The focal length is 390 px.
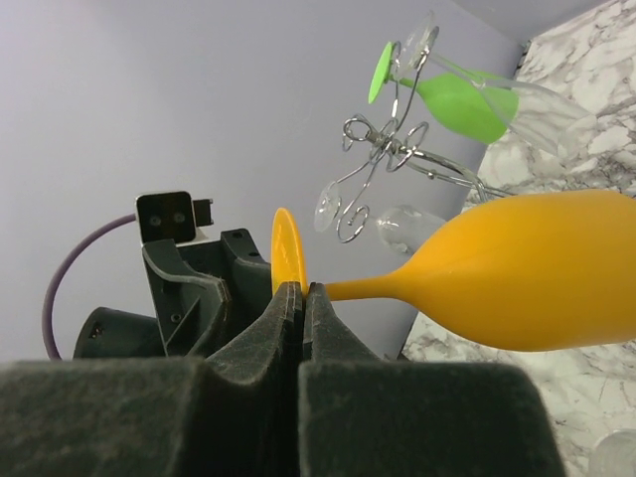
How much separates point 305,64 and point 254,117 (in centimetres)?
14.1

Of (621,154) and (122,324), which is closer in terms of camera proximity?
(122,324)

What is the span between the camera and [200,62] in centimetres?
68.5

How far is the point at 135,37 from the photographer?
653 mm

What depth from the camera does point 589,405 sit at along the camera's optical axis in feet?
1.464

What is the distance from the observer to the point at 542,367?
1.697ft

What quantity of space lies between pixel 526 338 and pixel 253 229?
2.061 ft

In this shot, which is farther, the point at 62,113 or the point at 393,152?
the point at 62,113

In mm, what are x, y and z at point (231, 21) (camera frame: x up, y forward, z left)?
(393, 689, 161)

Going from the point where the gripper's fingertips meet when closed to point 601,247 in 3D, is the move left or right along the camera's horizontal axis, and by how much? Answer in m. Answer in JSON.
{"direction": "right", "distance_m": 0.115}

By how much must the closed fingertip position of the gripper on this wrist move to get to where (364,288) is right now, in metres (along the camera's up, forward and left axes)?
(-0.001, 0.021, -0.025)

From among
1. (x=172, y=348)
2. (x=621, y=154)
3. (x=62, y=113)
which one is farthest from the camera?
(x=62, y=113)

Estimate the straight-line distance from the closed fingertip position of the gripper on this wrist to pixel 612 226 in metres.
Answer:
0.125

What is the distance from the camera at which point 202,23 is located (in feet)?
2.223

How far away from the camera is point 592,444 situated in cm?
42.9

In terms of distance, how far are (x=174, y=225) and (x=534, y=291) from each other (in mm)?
253

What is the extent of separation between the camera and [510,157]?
0.723 metres

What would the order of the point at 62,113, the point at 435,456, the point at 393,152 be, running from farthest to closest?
the point at 62,113, the point at 393,152, the point at 435,456

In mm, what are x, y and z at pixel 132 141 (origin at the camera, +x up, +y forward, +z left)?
(174, 673, 328)

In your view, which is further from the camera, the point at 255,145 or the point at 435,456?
the point at 255,145

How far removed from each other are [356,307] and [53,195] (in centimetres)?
60.0

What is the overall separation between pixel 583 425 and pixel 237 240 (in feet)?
1.483

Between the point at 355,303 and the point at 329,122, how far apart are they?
1.230 ft

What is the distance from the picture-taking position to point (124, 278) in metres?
0.701

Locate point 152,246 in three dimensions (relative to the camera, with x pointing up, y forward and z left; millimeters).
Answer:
(-4, 264, 114)

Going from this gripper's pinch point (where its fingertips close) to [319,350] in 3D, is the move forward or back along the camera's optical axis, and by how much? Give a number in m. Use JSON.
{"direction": "back", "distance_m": 0.068}

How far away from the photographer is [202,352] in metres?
0.194
